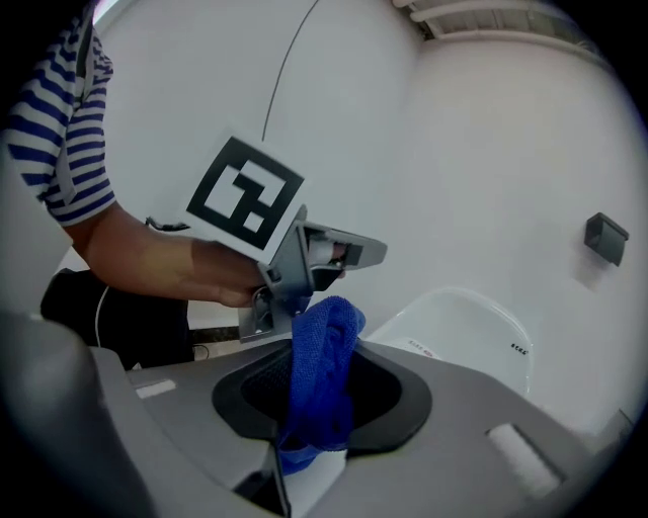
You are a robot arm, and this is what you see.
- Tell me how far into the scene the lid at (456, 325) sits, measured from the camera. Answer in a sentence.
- The estimated depth of the lid at (456, 325) from the camera is 29.9cm.
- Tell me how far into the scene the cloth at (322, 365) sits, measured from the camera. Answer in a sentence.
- The estimated depth of the cloth at (322, 365) from the camera is 6.4cm.
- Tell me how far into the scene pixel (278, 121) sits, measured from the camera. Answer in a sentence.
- The estimated depth of pixel (278, 121) from the camera is 44.9cm.
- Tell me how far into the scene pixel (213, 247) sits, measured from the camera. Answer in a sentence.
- The estimated depth of pixel (213, 247) from the camera is 12.0cm.
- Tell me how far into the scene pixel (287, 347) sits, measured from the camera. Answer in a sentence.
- The estimated depth of pixel (287, 347) from the camera is 6.5cm.
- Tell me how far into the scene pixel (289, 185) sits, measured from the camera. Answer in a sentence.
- The estimated depth of pixel (289, 185) from the camera is 10.0cm.
